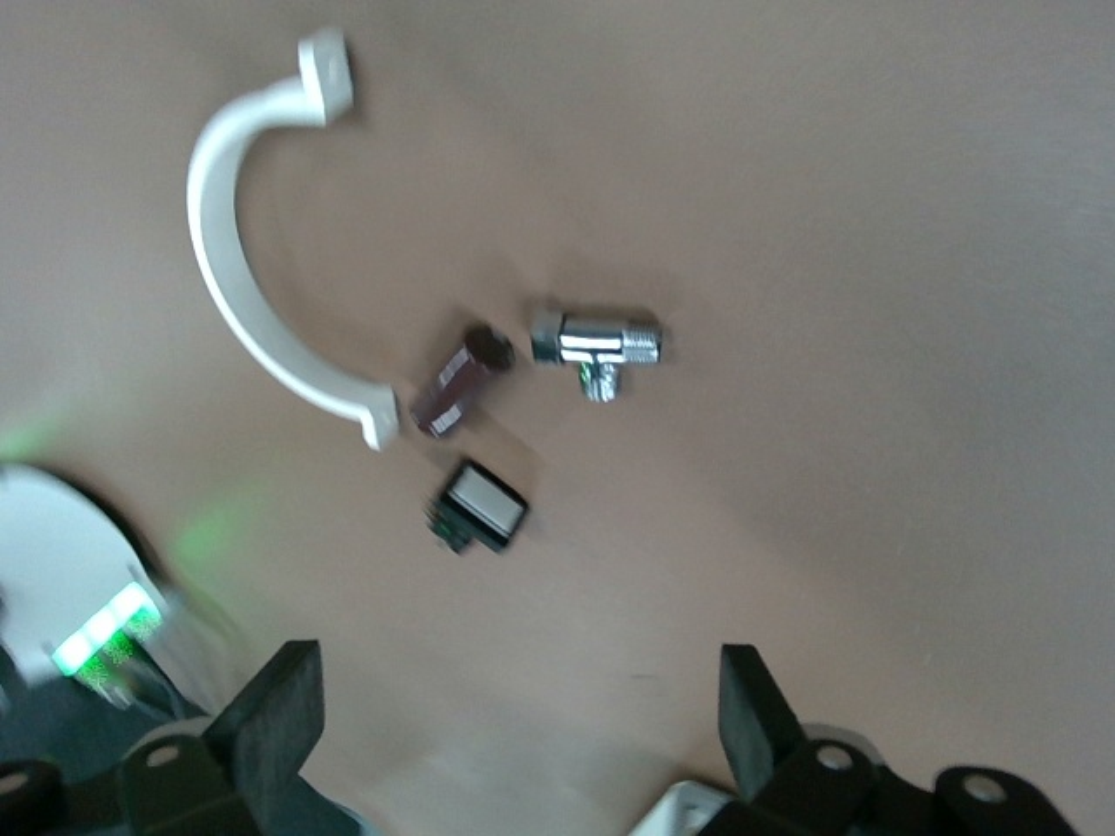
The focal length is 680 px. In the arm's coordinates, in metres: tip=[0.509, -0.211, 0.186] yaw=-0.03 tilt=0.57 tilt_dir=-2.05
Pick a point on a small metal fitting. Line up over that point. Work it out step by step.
Small metal fitting: at (601, 347)
Spot straight below the gripper: (640, 352)
Gap right in the picture ≈ -0.017 m
Gap up in the picture ≈ 0.001 m
Picture right, in the arm's axes = (cos(yaw), sin(yaw)) = (cos(-0.03), sin(-0.03)) = (1.000, -0.030)
Picture up, in the arm's axes = (-sin(yaw), cos(yaw)) = (0.030, 1.000)
Move = gap right × picture right + gap up × picture up = -0.017 × (1.000, -0.030) + 0.001 × (0.030, 1.000) = (-0.017, 0.002) m
Goal = tip + move = (0.509, -0.211) + (-0.017, 0.002) = (0.492, -0.209) m
Length of the move = √((-0.017)² + 0.002²) = 0.017 m
Lined up before the move (within 0.02 m)? 0.017 < 0.02, so yes
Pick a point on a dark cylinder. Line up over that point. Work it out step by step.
Dark cylinder: at (481, 357)
Spot straight below the gripper: (640, 352)
Gap right in the picture ≈ -0.074 m
Gap up in the picture ≈ -0.008 m
Picture right, in the arm's axes = (cos(yaw), sin(yaw)) = (cos(-0.03), sin(-0.03)) = (1.000, -0.030)
Picture up, in the arm's axes = (-sin(yaw), cos(yaw)) = (0.030, 1.000)
Move = gap right × picture right + gap up × picture up = -0.074 × (1.000, -0.030) + (-0.008) × (0.030, 1.000) = (-0.074, -0.006) m
Goal = tip + move = (0.509, -0.211) + (-0.074, -0.006) = (0.435, -0.217) m
Length of the move = √((-0.074)² + (-0.006)²) = 0.074 m
Lined up before the move (within 0.02 m)? 0.074 ≥ 0.02, so no
